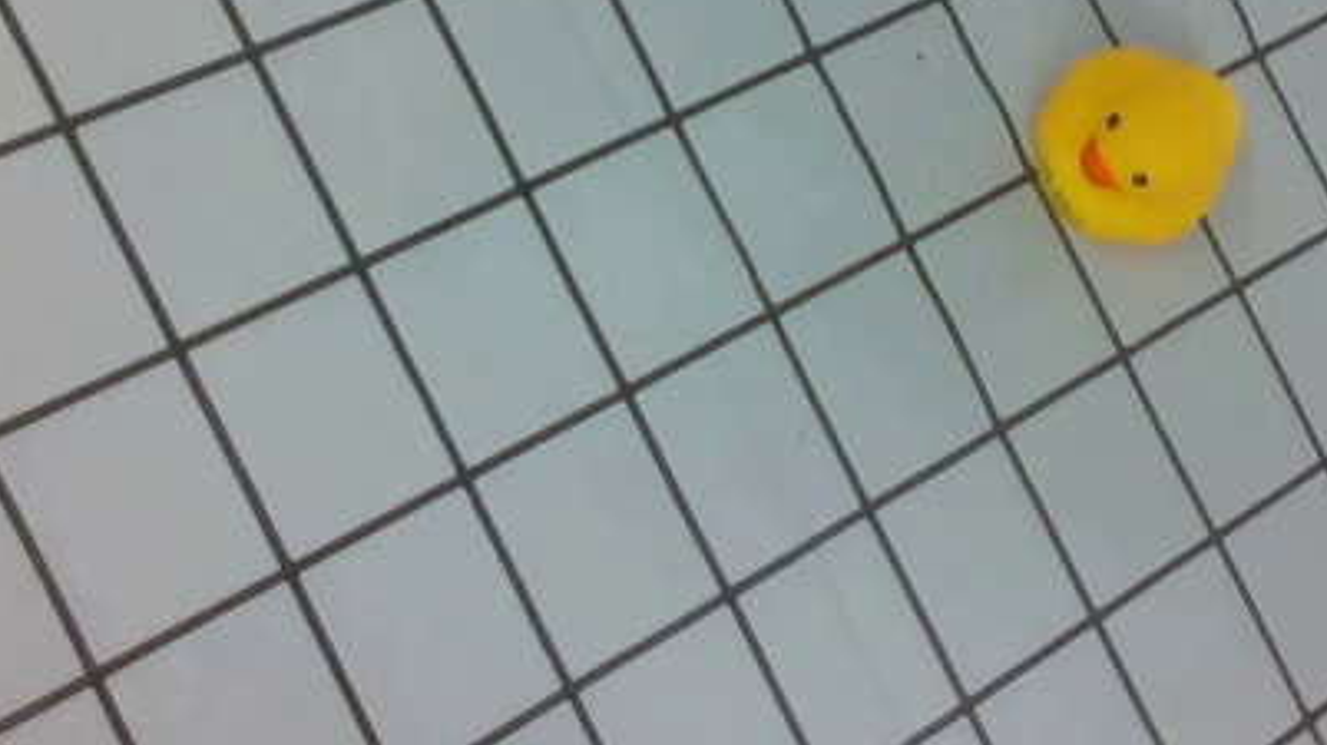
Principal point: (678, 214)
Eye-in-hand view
The camera defines the axes x forward, y right, z down. What's the position of the yellow duck relative to it in cm? (44.9, 10.5, -1.9)
